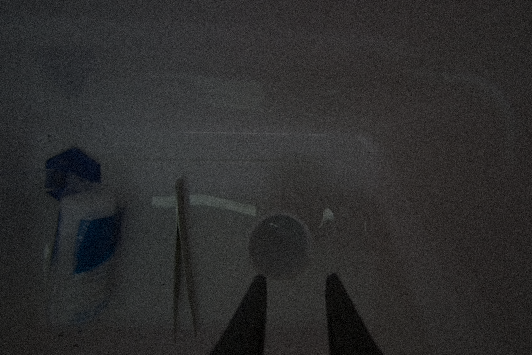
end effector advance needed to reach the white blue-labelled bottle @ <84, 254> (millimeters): 46
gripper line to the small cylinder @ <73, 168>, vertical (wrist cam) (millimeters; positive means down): -11
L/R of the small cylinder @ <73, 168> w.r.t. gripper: left
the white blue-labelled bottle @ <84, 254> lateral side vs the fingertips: left
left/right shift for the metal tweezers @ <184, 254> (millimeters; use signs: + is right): -91
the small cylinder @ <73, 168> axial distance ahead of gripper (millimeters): 85
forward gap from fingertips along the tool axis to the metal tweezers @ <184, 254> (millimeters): 66
